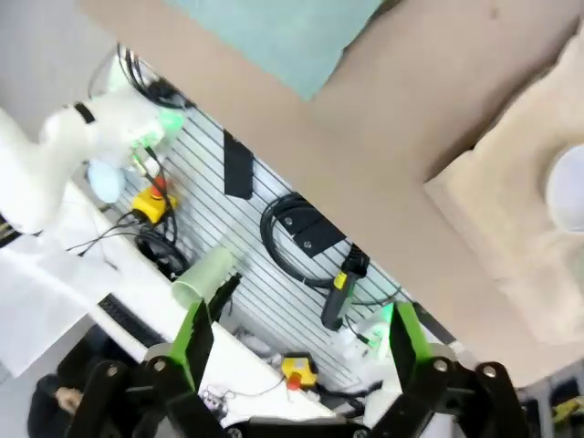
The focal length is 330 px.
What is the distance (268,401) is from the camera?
925mm

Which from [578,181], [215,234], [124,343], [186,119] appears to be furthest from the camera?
[124,343]

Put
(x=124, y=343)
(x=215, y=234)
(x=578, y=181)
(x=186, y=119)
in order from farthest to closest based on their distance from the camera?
(x=124, y=343) → (x=215, y=234) → (x=186, y=119) → (x=578, y=181)

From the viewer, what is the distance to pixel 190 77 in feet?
1.425

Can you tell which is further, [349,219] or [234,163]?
[234,163]

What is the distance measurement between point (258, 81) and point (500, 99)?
0.307 metres

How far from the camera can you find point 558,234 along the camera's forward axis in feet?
1.161

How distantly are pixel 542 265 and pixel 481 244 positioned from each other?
107mm

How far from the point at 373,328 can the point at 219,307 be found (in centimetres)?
34.7

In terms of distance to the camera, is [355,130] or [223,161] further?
[223,161]

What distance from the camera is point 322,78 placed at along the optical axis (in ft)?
1.235

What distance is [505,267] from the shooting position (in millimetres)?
405

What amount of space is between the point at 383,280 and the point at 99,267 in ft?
2.172

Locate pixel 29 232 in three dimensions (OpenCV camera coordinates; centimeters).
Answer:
(-39.7, 0.8, 38.1)

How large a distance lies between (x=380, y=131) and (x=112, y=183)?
65.7cm

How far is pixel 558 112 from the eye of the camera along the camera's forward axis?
282 mm

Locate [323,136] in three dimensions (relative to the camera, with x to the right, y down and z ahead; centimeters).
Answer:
(3.5, -11.7, 41.9)

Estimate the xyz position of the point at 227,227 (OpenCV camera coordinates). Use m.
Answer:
(-0.155, 0.002, 0.738)

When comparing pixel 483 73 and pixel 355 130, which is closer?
pixel 483 73

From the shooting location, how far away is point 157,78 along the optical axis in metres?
0.575

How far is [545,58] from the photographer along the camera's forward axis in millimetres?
271

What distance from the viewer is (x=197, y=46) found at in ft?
1.338

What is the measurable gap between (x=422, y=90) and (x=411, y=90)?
0.043 ft
